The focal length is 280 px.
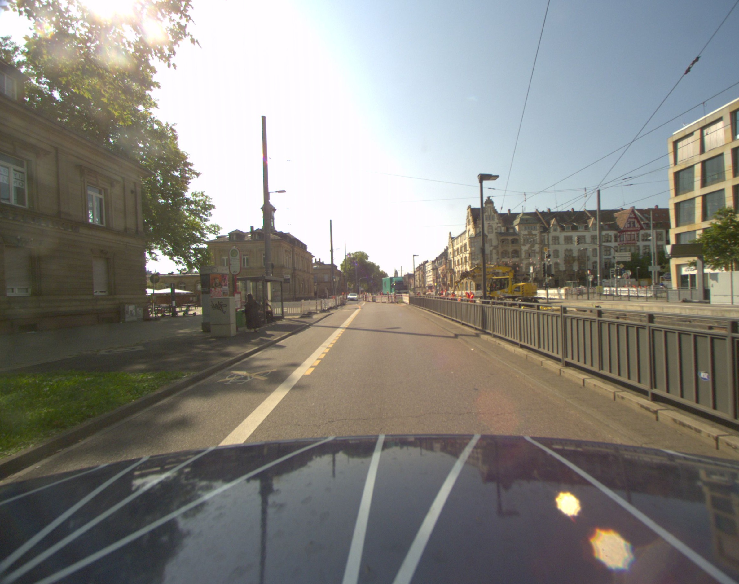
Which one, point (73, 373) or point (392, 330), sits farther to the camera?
point (392, 330)

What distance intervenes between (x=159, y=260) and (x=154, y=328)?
2204cm

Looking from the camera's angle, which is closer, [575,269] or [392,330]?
[392,330]

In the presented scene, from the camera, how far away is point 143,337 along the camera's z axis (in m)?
12.1

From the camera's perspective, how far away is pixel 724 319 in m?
10.4

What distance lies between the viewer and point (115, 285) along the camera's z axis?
17.0 metres

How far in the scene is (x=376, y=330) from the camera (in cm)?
1215

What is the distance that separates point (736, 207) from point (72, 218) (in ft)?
176

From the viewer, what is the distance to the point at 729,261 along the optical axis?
22448mm

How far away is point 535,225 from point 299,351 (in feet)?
259

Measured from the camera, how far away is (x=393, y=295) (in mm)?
37445

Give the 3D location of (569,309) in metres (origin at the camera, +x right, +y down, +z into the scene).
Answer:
(14.71, 1.26, 19.82)

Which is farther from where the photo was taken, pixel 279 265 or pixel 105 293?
pixel 279 265

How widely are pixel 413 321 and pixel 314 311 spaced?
11634 millimetres

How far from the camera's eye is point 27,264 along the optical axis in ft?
43.4

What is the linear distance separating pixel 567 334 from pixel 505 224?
7810 centimetres

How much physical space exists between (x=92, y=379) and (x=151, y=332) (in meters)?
8.45

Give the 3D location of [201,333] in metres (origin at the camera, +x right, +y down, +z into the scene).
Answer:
(-6.93, 1.73, 12.15)

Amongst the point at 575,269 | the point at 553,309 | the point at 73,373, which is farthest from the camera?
the point at 575,269

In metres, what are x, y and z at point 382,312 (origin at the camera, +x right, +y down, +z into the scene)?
(1.12, 1.57, 21.81)

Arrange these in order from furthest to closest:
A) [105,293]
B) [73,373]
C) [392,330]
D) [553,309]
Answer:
[553,309], [105,293], [392,330], [73,373]

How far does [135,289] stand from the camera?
18.2 m

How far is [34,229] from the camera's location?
1328 centimetres
